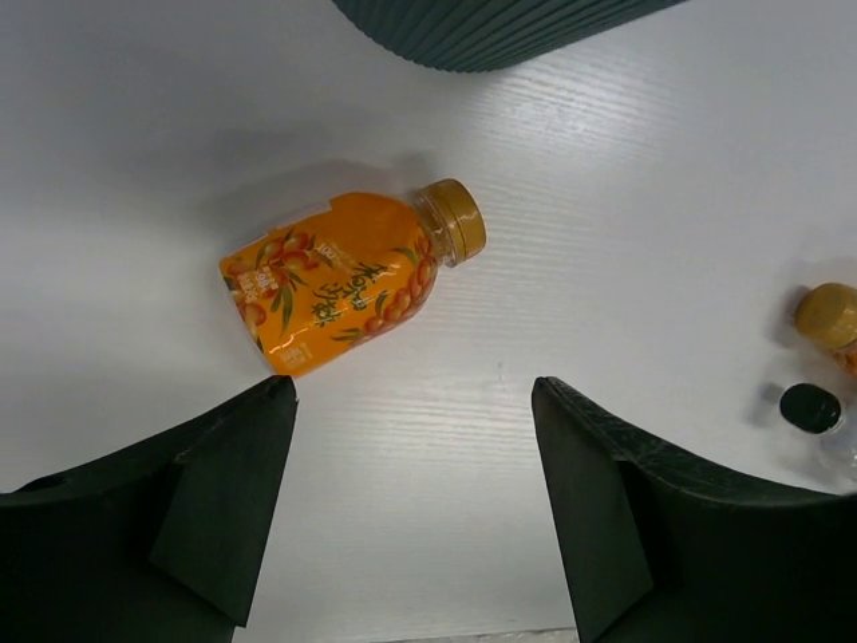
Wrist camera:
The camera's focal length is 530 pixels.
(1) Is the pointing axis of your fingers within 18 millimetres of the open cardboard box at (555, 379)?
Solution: No open cardboard box in view
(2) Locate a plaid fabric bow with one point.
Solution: Not in this picture
